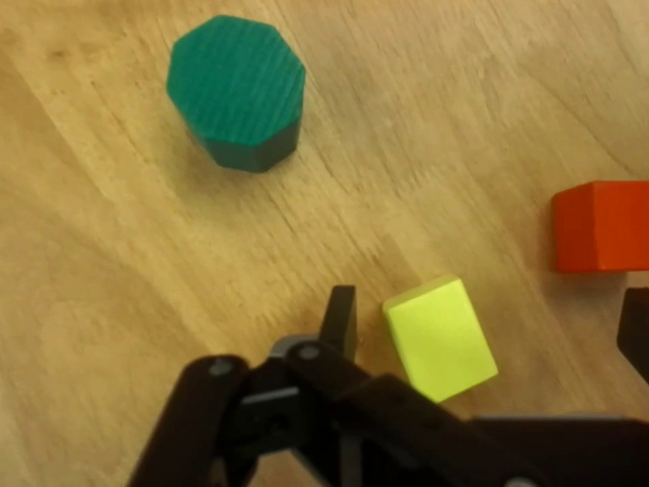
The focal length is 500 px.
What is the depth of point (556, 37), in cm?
20.6
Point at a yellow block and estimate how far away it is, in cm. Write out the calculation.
Position in the image: (443, 341)
Endpoints: (399, 356), (479, 323)
Size in pixels = √((479 - 399)² + (356 - 323)²) = 87 px
Real size ≈ 2.8 cm
Depth = focal length × real size / size in pixels = 500 × 2.8 / 87 = 16.1 cm
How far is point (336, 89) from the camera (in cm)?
18.6
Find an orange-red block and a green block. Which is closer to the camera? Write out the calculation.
Orange-red block: pixel (618, 226), depth ≈ 17.4 cm
Green block: pixel (237, 88), depth ≈ 14.1 cm
Compare the depths: 14.1 < 17.4
Closer to the camera: green block
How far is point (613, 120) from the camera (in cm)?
20.9
